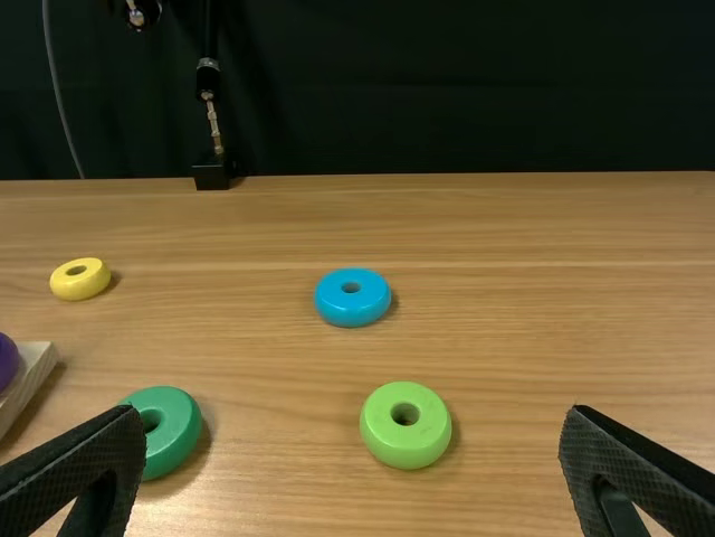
How far back from the lens is the point at x=237, y=175? approximately 64.9 cm
How far back from the lens is the point at x=393, y=350? approximately 32.4 cm
How far back from the lens is the point at x=620, y=341? approximately 32.3 cm
How far back from the lens is the point at x=456, y=24? approximately 59.1 cm
